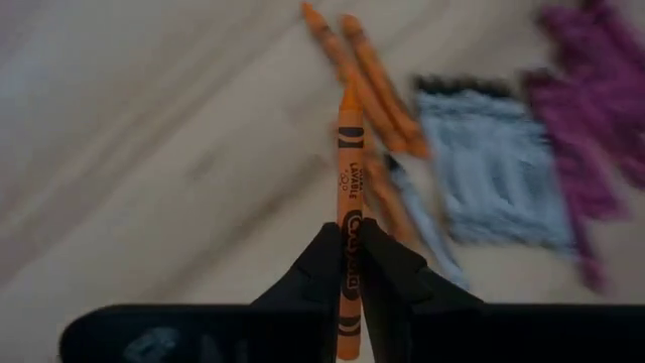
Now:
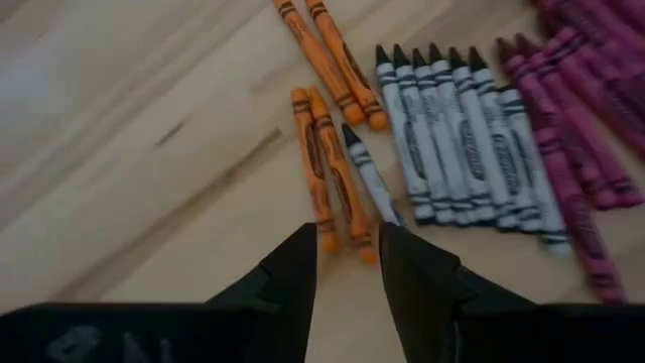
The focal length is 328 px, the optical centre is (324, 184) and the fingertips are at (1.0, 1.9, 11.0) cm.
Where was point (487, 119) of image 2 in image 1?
[516, 150]
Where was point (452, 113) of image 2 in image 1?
[488, 145]
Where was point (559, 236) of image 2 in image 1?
[570, 246]
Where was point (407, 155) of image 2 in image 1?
[448, 183]
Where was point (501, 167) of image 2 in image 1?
[529, 192]
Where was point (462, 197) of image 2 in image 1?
[496, 218]
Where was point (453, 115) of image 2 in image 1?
[489, 146]
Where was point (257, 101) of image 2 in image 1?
[295, 124]
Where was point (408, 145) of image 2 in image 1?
[449, 174]
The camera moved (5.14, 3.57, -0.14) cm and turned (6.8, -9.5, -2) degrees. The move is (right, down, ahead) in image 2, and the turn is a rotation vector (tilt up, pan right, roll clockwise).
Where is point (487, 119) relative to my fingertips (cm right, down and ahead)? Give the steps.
In image 1: (516, 150)
Lens distortion: small
Corrected for the turn = (516, 150) rotated by (-6.8, 9.5, 2) degrees = (597, 196)
Parallax in x = 597 - 487 = 110 px
Pixels from centre = 597 - 324 = 273 px
Depth = (focal length · move right - pixels from centre · move ahead) / parallax = (328 · 5.14 - 273 · (-0.14)) / 110 = (1685.92 - (-38.22)) / 110 = 1724.14 / 110 = 15.7 cm
Right of the camera = (x - centre x) · depth / focal length = (487 - 324) · 15.7 / 328 = 7.8 cm
Down from the camera = (y - centre y) · depth / focal length = (119 - 184) · 15.7 / 328 = -3.1 cm
From the fingertips = (right, down, depth) - fingertips = (7.8, -3.1, 15.7) - (1.0, 1.9, 11.0) = (6.8, -5.0, 4.7) cm
Between the fingers? no
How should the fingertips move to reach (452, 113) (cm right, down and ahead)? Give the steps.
In image 1: (488, 145)
Lens distortion: small
Corrected for the turn = (488, 145) rotated by (-6.8, 9.5, 2) degrees = (562, 189)
Parallax in x = 562 - 452 = 110 px
Pixels from centre = 562 - 324 = 238 px
Depth = (focal length · move right - pixels from centre · move ahead) / parallax = (328 · 5.14 - 238 · (-0.14)) / 110 = (1685.92 - (-33.32)) / 110 = 1719.24 / 110 = 15.6 cm
Right of the camera = (x - centre x) · depth / focal length = (452 - 324) · 15.6 / 328 = 6.1 cm
Down from the camera = (y - centre y) · depth / focal length = (113 - 184) · 15.6 / 328 = -3.4 cm
From the fingertips = (right, down, depth) - fingertips = (6.1, -3.4, 15.6) - (1.0, 1.9, 11.0) = (5.1, -5.3, 4.6) cm
Between the fingers? no
